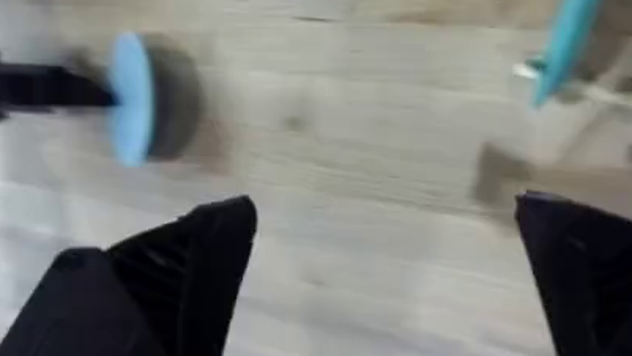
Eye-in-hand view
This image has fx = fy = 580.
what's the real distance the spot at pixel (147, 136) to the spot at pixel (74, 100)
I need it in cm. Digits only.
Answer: 7.5
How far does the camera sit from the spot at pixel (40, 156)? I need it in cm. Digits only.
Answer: 61.7
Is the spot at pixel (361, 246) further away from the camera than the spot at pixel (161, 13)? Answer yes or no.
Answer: No
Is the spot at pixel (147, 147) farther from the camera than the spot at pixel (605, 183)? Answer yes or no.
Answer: Yes
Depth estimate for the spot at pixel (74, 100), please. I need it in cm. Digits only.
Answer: 51.4
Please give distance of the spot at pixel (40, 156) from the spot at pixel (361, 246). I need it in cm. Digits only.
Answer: 36.1
